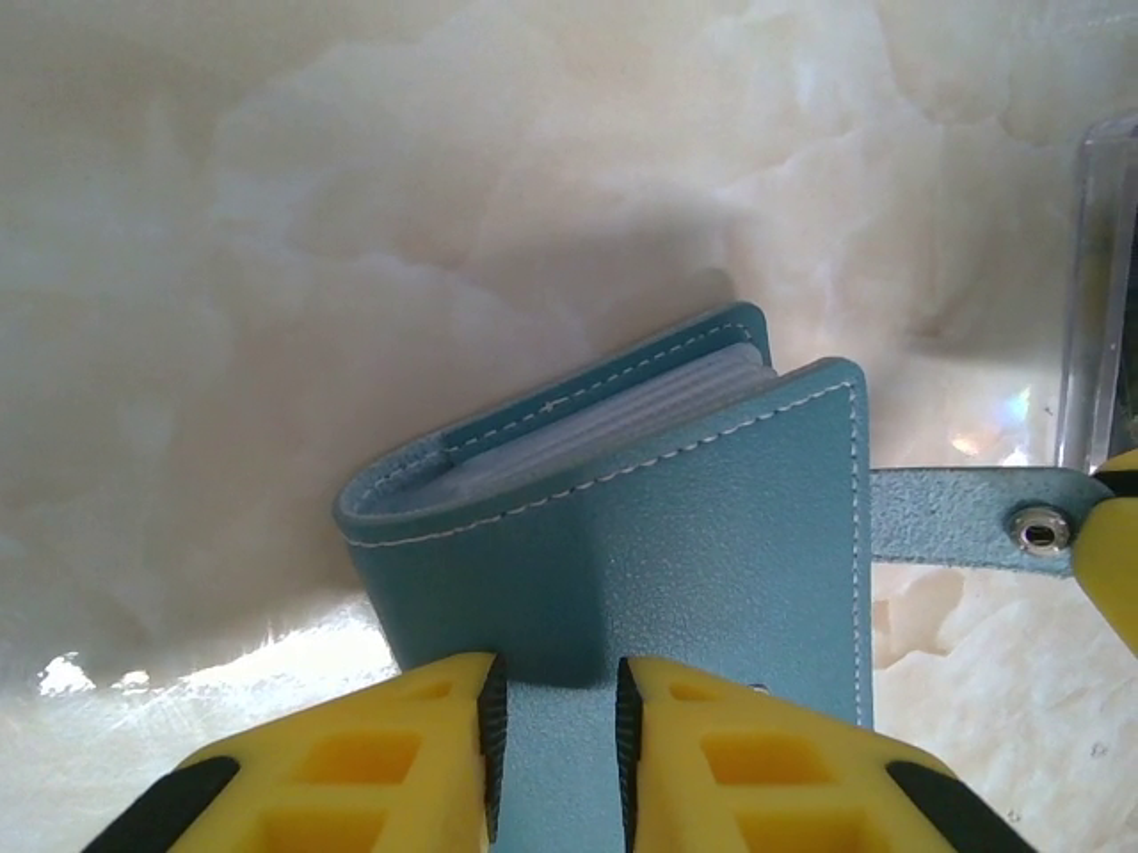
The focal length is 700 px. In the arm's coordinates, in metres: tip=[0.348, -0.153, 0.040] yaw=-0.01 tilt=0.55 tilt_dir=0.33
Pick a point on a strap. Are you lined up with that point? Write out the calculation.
Strap: pixel (946, 516)
Going straight down, the gripper lands at: (556, 680)
Error right in the picture ≈ 0.074 m
Error up in the picture ≈ 0.012 m
Picture right, in the arm's axes = (cos(yaw), sin(yaw)) = (cos(-0.01), sin(-0.01)) = (1.000, -0.010)
Picture up, in the arm's axes = (-sin(yaw), cos(yaw)) = (0.010, 1.000)
Move = error right · picture right + error up · picture up = 0.074 · (1.000, -0.010) + 0.012 · (0.010, 1.000) = (0.074, 0.011) m
Goal = tip + move = (0.348, -0.153) + (0.074, 0.011) = (0.422, -0.142) m
Length of the move = √(0.074² + 0.011²) = 0.075 m
Lined up (within 0.02 m)? 0.075 ≥ 0.02, so no
